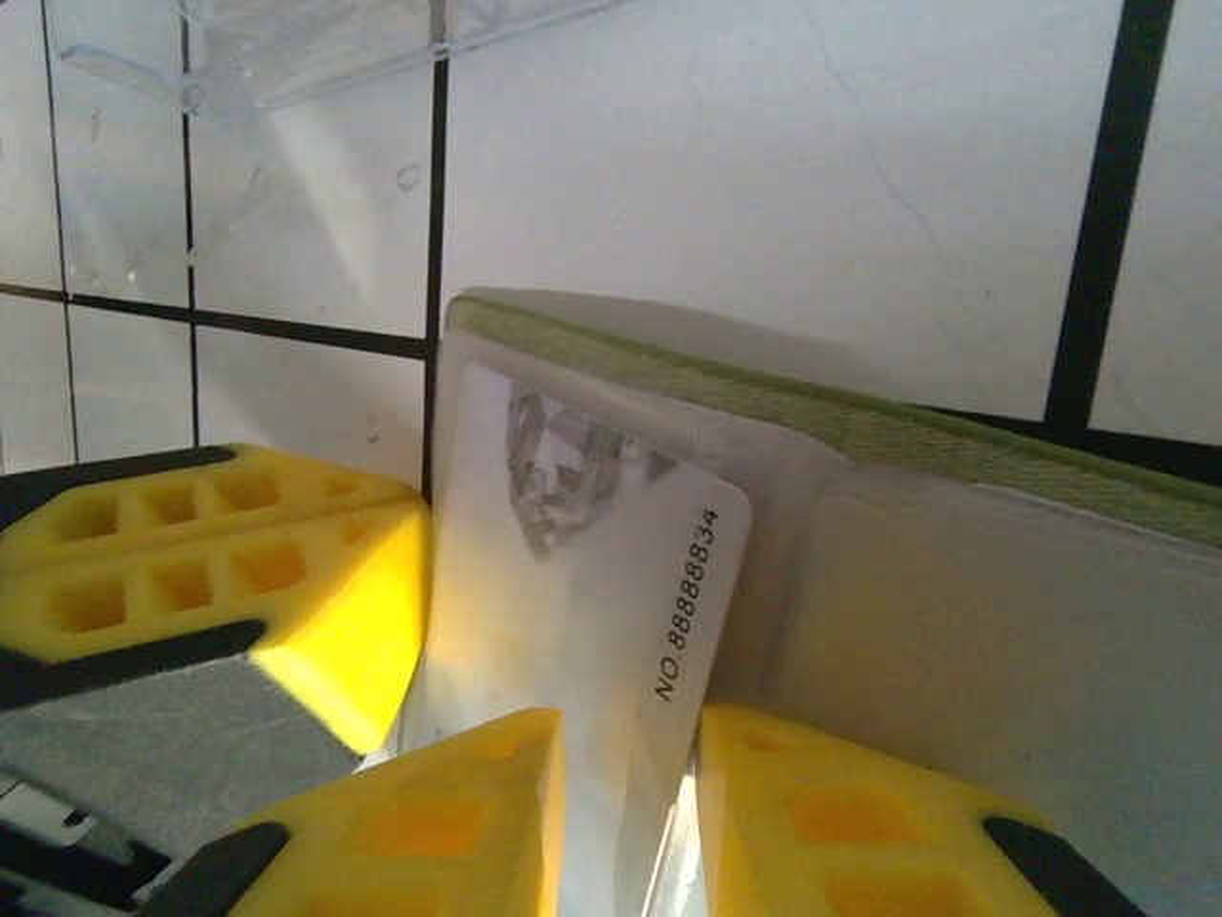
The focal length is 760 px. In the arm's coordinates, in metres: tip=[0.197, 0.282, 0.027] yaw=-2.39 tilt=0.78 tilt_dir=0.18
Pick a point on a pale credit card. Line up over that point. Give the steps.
Pale credit card: at (592, 549)
Spot straight below the gripper: (656, 728)
Offset right in the image ≈ -0.009 m
Offset up in the image ≈ 0.022 m
Image right, in the arm's axes = (cos(yaw), sin(yaw)) = (cos(-2.39), sin(-2.39)) = (-0.731, -0.683)
Image up, in the arm's axes = (-sin(yaw), cos(yaw)) = (0.683, -0.731)
Move = offset right · image right + offset up · image up = -0.009 · (-0.731, -0.683) + 0.022 · (0.683, -0.731) = (0.022, -0.010) m
Target = tip + move = (0.197, 0.282) + (0.022, -0.010) = (0.219, 0.272) m
Length of the move = √(0.022² + (-0.010)²) = 0.024 m
Already lined up (within 0.02 m)? 0.024 ≥ 0.02, so no
